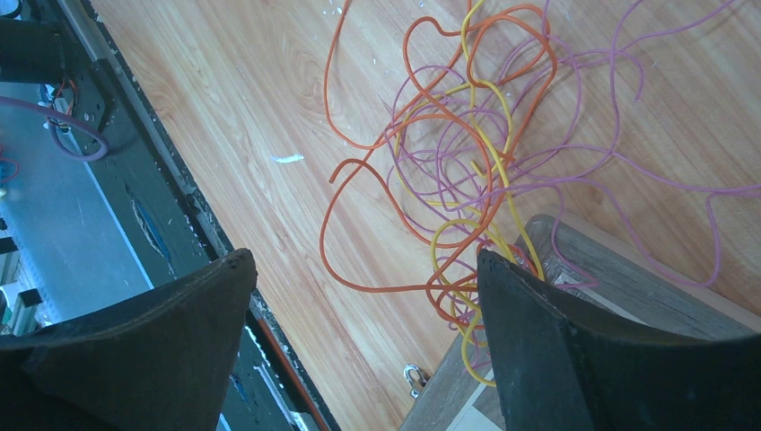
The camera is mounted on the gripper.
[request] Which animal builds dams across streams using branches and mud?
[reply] The beaver
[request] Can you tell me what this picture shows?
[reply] A tangle of orange, yellow and purple wires or cords lies on a wood-grain surface, with two dark gripper fingers reaching in from the bottom.
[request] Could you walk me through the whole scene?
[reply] Thin cords in orange, yellow and purple are jumbled together on a light wood-grain surface, partly over a greyish wood-look piece at the lower right. On the left is the scuffed dark edge of something with a bluish area beyond it. Two dark gripper fingers poke in from the bottom of the view.
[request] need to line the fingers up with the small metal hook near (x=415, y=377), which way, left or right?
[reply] right
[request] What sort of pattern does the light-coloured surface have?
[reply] It has a streaky, pale brown wood-grain pattern.
